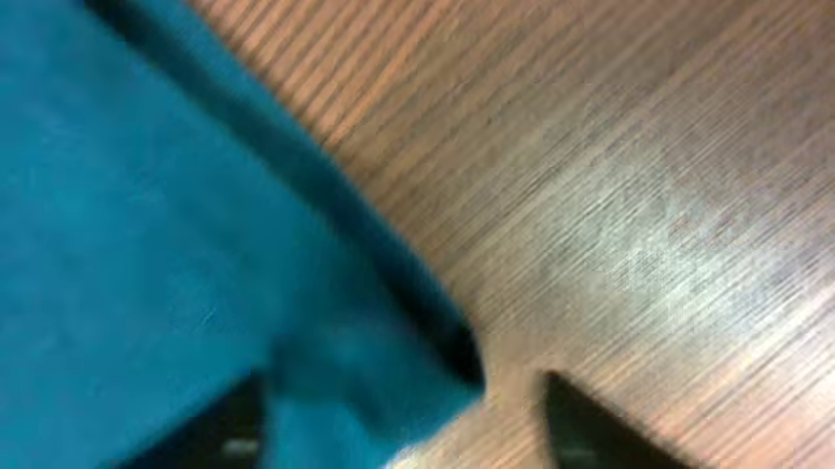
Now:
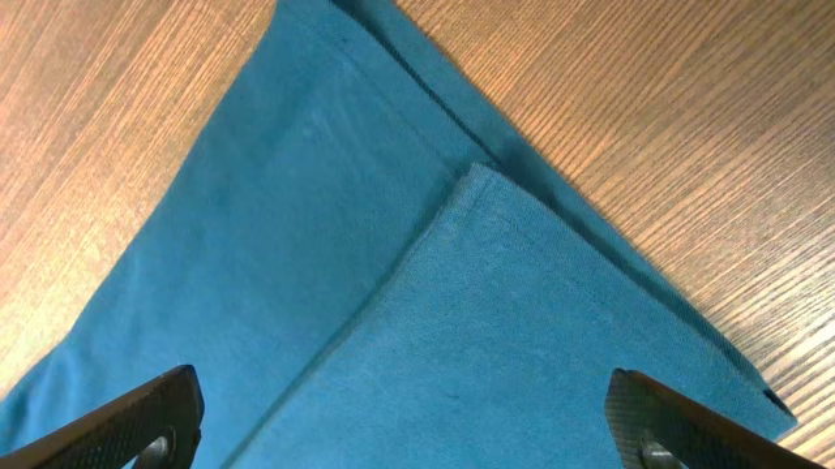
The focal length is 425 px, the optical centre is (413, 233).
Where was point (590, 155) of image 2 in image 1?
[367, 95]
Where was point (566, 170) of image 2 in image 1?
[319, 124]
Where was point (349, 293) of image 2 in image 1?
out of view
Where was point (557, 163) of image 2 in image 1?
[299, 108]
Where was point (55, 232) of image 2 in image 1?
out of view
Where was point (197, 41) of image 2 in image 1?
out of view
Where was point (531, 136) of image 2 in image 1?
[236, 38]
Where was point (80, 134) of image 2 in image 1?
out of view
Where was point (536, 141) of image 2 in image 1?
[249, 52]
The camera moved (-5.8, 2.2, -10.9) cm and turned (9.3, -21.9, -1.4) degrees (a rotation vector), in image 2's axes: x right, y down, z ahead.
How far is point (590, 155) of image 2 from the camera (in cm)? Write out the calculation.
Same point in image 1: (367, 95)
Lens distortion: small
With the camera's turn undone = (367, 95) rotated by (-9.3, 21.9, 1.4) degrees = (534, 166)
Disparity in x = 534 - 590 = -56 px
Pixels from centre = 534 - 413 = 121 px
Depth = (focal length * move right - pixels from centre * move ahead) / disparity = (425 * (-5.8) - 121 * (-10.9)) / (-56) = (-2465 - (-1318.9)) / (-56) = -1146.1 / (-56) = 20.5 cm
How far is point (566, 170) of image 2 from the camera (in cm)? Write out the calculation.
Same point in image 1: (319, 124)
Lens distortion: small
With the camera's turn undone = (319, 124) rotated by (-9.3, 21.9, 1.4) degrees = (486, 196)
Disparity in x = 486 - 566 = -80 px
Pixels from centre = 486 - 413 = 73 px
Depth = (focal length * move right - pixels from centre * move ahead) / disparity = (425 * (-5.8) - 73 * (-10.9)) / (-80) = (-2465 - (-795.7)) / (-80) = -1669.3 / (-80) = 20.9 cm
